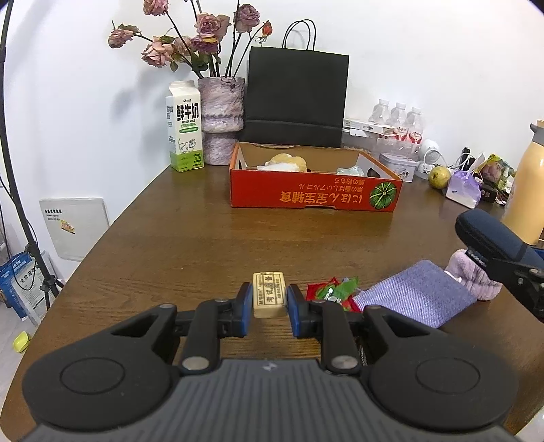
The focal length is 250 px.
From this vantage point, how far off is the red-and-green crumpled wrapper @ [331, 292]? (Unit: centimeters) The red-and-green crumpled wrapper @ [331, 292] sits about 22.3 cm away.
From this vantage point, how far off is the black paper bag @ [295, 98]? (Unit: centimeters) The black paper bag @ [295, 98] sits about 58.1 cm away.
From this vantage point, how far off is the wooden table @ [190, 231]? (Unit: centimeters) The wooden table @ [190, 231] sits about 38.0 cm away.
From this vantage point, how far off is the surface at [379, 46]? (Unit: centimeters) The surface at [379, 46] sits about 57.9 cm away.
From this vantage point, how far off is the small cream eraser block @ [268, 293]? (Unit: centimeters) The small cream eraser block @ [268, 293] sits about 15.1 cm away.
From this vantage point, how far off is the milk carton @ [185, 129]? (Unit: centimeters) The milk carton @ [185, 129] sits about 56.8 cm away.
